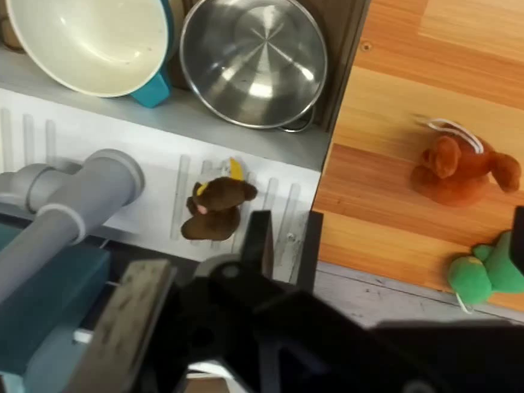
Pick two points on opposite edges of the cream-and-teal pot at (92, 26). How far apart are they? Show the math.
Physical size: about 12.4 cm
Edge pixels: (14, 33), (172, 33)
Apparent size = 172 - 14 = 158 px
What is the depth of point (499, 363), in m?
0.080
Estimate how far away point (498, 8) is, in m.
0.283
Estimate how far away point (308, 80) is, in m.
0.379
